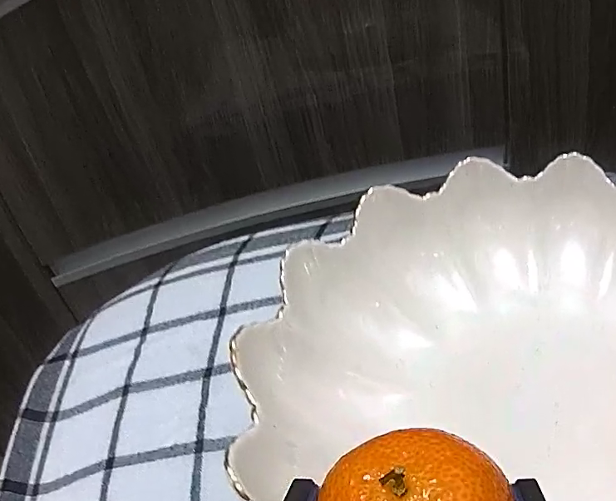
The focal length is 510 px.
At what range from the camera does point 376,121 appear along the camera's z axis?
0.539 metres

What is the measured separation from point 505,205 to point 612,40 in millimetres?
349

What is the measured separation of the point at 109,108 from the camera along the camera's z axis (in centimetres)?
51.2

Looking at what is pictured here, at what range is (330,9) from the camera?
468 mm

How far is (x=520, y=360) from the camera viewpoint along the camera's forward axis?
247 mm

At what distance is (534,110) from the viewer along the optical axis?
1.719 feet

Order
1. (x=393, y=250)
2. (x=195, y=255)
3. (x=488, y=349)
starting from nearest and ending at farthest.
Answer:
(x=488, y=349)
(x=393, y=250)
(x=195, y=255)

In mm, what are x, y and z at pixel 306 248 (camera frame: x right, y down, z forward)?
(-1, -1, 268)

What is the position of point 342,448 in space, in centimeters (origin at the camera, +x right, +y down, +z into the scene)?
(1.4, 8.8, 21.8)

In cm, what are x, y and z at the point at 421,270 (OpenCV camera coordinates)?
(6.5, 1.1, 28.7)

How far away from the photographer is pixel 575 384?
22.4 centimetres

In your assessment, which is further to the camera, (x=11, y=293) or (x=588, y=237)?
(x=11, y=293)

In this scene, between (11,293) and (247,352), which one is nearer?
(247,352)

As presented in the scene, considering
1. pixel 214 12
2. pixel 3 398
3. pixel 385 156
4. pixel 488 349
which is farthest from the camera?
pixel 3 398

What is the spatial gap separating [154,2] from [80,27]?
8.1cm

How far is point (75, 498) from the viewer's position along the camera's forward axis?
0.251 meters

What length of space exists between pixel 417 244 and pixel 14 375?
722 mm

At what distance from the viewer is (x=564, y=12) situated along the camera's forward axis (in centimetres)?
45.5

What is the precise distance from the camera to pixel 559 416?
0.698 ft

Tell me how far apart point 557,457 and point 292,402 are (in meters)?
0.124

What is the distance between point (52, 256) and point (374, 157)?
1.374ft

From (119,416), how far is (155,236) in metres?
0.336

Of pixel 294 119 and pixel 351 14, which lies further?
pixel 294 119
